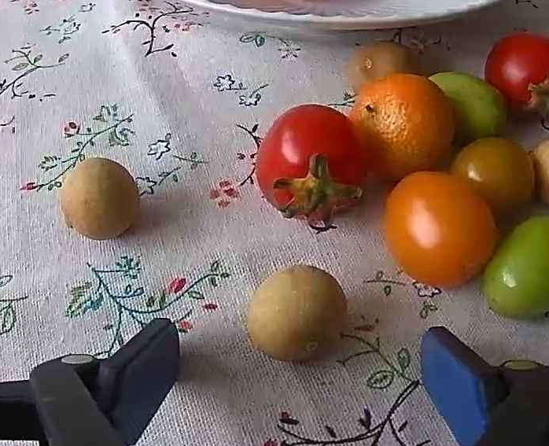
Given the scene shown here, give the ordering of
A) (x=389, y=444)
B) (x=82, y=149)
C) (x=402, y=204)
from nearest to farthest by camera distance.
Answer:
(x=389, y=444)
(x=402, y=204)
(x=82, y=149)

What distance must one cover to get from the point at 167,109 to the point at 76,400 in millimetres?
156

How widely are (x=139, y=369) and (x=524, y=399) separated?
0.07 meters

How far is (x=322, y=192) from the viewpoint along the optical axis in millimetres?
171

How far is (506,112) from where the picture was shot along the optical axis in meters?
0.22

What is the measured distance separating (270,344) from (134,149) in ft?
0.33

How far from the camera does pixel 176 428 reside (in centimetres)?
14.6

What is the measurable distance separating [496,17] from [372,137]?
13.7 centimetres

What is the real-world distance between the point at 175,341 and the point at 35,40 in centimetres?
19.8

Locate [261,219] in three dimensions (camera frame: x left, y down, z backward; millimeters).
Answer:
(4, -1, -192)

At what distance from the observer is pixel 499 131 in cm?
20.0

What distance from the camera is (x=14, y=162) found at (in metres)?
0.21

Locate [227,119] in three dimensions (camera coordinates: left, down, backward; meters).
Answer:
(0.018, -0.040, -0.224)

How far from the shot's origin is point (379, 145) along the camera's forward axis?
0.19 metres

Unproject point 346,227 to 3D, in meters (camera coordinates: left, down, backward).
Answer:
(-0.023, 0.002, -0.189)

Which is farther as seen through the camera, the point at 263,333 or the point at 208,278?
the point at 208,278

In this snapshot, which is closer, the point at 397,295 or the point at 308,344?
the point at 308,344

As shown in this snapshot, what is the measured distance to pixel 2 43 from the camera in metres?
0.27

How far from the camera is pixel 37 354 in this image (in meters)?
0.16

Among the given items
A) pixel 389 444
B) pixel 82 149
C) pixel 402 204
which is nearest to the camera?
pixel 389 444

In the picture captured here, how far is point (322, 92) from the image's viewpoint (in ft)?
0.77

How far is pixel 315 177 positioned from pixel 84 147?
0.318 feet

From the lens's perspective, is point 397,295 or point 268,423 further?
point 397,295
